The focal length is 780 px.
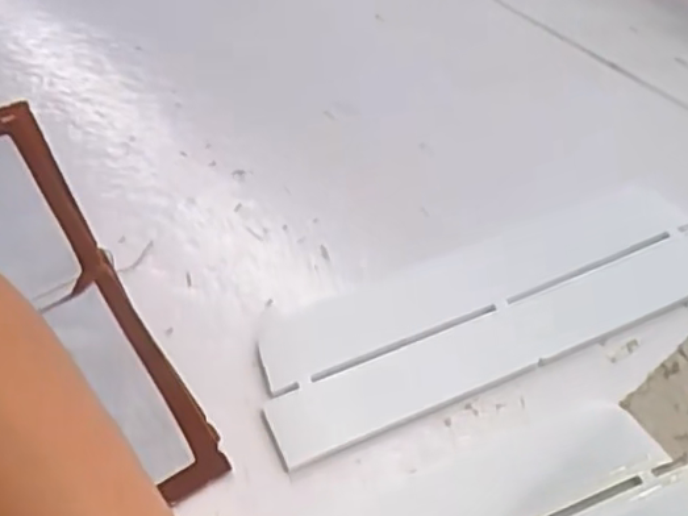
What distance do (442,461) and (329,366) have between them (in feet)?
0.201

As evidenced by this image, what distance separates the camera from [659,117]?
431mm

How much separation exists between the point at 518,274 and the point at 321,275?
0.092 meters

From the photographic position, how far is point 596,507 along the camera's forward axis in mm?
293

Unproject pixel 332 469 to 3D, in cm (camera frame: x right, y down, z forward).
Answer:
(-0.5, 8.3, 30.9)

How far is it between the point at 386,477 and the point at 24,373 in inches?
5.66

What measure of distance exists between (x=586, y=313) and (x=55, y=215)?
264mm

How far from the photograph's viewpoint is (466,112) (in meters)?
0.445

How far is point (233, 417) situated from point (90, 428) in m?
0.100

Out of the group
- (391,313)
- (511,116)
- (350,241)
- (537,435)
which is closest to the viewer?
(537,435)

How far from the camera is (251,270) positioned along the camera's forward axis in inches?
15.02

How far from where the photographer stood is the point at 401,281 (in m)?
0.365

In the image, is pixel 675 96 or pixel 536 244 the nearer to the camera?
pixel 536 244

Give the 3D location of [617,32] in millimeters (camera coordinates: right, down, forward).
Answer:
(166, -137, 476)

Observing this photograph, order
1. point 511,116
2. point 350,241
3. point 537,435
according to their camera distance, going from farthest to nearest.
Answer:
point 511,116 > point 350,241 > point 537,435

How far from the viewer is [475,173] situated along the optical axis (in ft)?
1.355

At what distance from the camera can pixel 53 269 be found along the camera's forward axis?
0.373 m

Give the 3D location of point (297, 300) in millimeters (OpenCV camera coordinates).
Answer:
(-22, 20, 365)

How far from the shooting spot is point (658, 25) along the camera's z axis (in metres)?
0.479

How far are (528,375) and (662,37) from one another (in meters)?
0.256

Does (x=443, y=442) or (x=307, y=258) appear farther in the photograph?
(x=307, y=258)

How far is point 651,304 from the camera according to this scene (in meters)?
0.352
